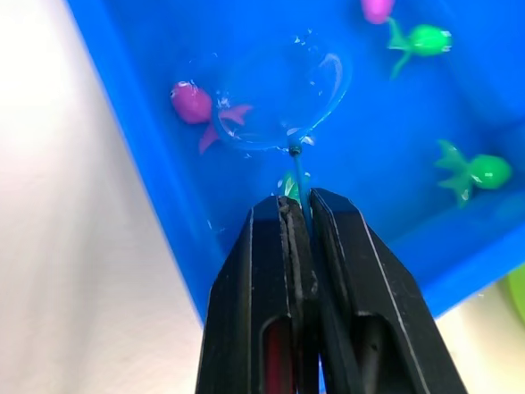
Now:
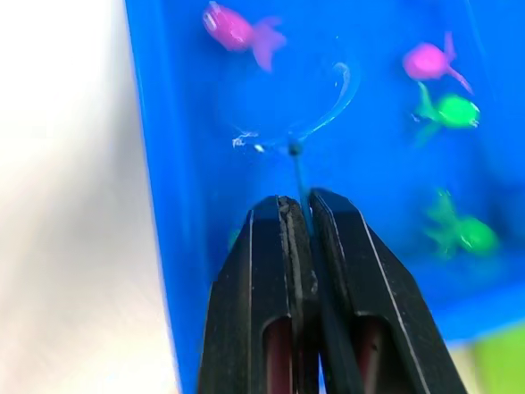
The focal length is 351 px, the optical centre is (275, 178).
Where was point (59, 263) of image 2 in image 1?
[165, 344]
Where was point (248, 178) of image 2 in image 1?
hidden
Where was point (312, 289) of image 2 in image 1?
on the gripper
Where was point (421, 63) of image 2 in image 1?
moved
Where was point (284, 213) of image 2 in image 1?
on the gripper
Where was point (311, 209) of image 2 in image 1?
on the gripper
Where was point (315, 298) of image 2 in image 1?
on the gripper
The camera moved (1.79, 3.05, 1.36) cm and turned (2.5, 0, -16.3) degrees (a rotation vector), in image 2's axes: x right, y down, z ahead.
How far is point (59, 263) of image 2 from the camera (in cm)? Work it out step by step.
Match in image 1: (165, 344)
Lens distortion: small
Without the rotation = (165, 344) rotated by (-2.5, 0, 16.3) degrees = (118, 324)
Disparity in y = 324 - 263 = 61 px
Pixels from centre = 324 - 178 = 146 px
Depth = (focal length * move down - pixels from centre * move ahead) / disparity = (351 * 3.05 - 146 * 1.36) / 61 = (1070.55 - 198.56) / 61 = 871.99 / 61 = 14.3 cm
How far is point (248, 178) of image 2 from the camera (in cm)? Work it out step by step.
Match in image 1: hidden, so can't triangulate
Depth ≈ 14.7 cm
